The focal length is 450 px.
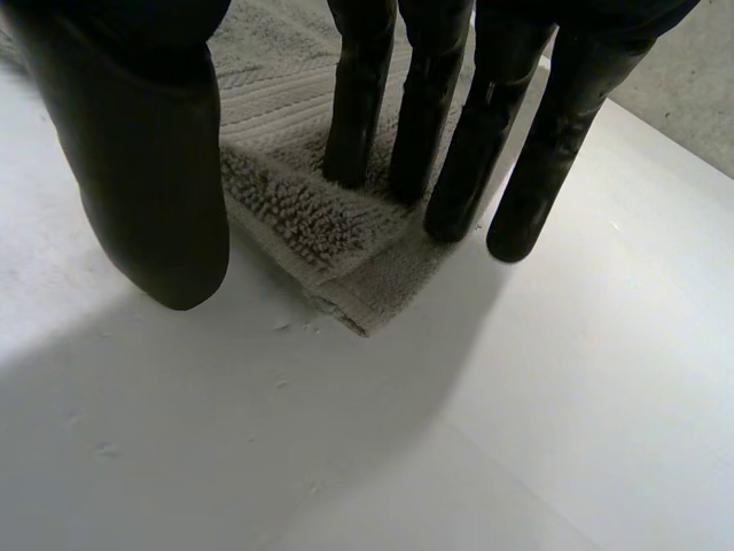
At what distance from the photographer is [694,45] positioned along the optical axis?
1.529ft

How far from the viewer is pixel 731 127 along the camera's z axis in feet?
1.574

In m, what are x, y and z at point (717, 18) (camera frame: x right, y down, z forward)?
(0.354, -0.253, 0.449)

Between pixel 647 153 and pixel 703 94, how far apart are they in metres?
0.125

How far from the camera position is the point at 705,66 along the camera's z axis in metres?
0.469

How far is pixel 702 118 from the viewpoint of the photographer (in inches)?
19.25

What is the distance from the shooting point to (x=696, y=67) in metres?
0.472

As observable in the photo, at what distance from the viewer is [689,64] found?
0.475 m

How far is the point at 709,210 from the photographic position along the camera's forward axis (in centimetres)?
39.8

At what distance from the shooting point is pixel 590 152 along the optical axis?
38.1 cm

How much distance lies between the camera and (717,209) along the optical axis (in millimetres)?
408

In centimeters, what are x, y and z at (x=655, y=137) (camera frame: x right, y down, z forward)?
(31.2, -14.4, 47.8)

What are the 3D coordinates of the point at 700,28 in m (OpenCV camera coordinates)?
(0.345, -0.249, 0.458)
